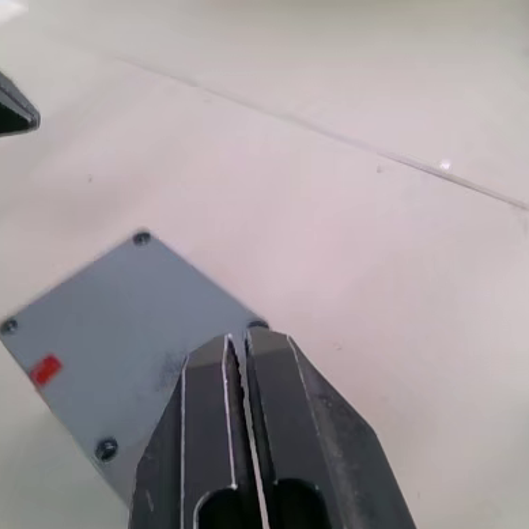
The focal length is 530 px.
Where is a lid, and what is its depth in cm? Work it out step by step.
Pixel: (124, 351)
Edges: (59, 419), (182, 259)
Size in pixels = sqrt((182 - 59)^2 + (419 - 259)^2) = 202 px
Physical size ≈ 6.6 cm
Distance from the camera = focal length * physical size / size in pixels = 530 * 6.6 / 202 = 17.3 cm
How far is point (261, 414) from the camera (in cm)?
7.1
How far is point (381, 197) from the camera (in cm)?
28.2
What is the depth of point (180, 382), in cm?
8.4
